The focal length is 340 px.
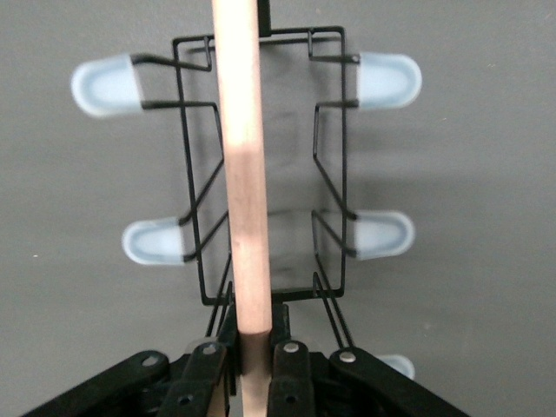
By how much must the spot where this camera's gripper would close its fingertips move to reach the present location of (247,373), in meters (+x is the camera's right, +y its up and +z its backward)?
(-0.003, -0.003, 0.028)

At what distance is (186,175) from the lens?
306 mm

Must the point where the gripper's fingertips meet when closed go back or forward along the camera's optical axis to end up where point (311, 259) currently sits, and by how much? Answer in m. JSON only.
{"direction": "forward", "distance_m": 0.162}

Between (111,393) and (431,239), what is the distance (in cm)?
29.6

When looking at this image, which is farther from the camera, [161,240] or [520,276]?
[520,276]

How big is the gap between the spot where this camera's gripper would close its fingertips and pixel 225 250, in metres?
0.168

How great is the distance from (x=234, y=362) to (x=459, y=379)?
1.100 feet

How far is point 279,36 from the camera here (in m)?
0.274

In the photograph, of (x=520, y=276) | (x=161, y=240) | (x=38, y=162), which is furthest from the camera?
(x=520, y=276)

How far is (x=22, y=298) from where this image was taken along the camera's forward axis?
342mm

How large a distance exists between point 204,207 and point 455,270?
0.821 feet

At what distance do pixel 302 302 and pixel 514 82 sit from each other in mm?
272

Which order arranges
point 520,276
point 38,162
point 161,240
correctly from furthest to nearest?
point 520,276
point 38,162
point 161,240

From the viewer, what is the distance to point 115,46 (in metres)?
0.278

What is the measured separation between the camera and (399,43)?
274 mm

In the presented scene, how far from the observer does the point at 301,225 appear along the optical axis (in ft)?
1.041

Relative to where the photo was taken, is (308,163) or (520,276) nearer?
(308,163)

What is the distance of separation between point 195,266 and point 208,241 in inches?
1.27

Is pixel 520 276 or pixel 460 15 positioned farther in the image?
pixel 520 276

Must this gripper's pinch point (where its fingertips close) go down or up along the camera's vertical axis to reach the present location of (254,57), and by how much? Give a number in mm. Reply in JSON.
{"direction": "up", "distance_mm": 113}

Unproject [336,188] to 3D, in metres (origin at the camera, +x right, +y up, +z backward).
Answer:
(0.051, 0.022, -0.307)

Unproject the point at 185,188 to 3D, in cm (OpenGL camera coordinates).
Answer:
(-8.7, 2.2, -30.9)

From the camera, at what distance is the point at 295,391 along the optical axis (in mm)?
89

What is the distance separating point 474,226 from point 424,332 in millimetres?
120

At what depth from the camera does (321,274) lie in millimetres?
329

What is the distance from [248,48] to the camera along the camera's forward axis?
10.8 cm

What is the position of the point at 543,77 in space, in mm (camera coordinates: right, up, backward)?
(220, 113, -280)
